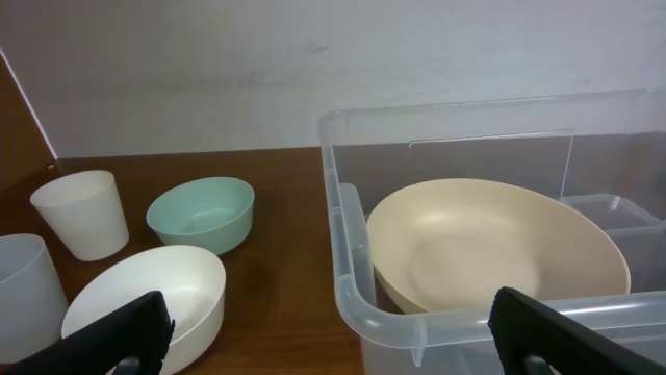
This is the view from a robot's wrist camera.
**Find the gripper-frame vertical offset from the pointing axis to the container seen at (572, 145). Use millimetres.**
down: 53

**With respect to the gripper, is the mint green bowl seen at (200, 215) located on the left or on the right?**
left

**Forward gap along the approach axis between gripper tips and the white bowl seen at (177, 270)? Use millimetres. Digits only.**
178

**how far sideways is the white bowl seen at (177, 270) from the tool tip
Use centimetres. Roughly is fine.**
left: 15

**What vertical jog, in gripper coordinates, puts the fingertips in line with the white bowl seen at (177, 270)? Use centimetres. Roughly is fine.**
down: 13

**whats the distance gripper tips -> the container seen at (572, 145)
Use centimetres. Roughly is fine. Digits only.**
41

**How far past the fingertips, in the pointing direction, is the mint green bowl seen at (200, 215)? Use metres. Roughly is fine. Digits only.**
0.30

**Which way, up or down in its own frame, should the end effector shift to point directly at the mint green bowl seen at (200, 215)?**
down

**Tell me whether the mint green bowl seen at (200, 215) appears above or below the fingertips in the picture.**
above

